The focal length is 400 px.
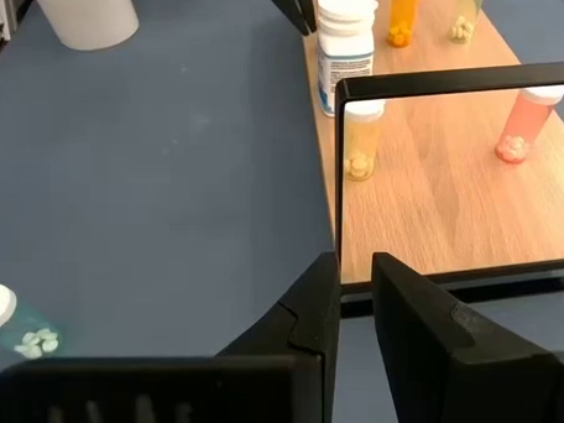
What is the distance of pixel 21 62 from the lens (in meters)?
0.487

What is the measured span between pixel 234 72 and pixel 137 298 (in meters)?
0.266

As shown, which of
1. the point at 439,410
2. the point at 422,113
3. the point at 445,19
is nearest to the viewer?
the point at 439,410

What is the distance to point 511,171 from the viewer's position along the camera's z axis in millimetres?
271

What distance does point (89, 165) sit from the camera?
375 mm

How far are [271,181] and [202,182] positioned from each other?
5.9 centimetres

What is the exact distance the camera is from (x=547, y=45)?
16.92 inches

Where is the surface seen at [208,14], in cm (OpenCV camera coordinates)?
(-9.4, -25.4, 52.7)

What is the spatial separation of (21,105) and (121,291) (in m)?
0.265

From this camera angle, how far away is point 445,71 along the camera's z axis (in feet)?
0.414

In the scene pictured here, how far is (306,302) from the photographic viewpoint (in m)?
0.076

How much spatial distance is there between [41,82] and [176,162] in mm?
212

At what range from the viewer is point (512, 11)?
1.569 feet

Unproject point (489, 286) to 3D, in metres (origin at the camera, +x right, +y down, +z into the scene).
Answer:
(0.143, 0.052, 0.265)

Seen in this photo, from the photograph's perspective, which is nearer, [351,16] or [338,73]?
[351,16]

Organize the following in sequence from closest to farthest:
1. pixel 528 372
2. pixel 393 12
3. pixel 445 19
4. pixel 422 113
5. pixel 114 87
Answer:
pixel 528 372 → pixel 422 113 → pixel 393 12 → pixel 445 19 → pixel 114 87

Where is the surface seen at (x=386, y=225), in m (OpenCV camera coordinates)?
(0.067, 0.009, 0.253)

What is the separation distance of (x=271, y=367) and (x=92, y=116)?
43.8 cm

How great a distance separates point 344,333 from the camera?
259 mm

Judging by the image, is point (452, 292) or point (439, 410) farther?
point (452, 292)

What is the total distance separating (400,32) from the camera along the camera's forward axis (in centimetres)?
36.4

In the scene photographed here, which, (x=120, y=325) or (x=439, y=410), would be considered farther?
(x=120, y=325)

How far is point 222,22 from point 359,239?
1.263 ft
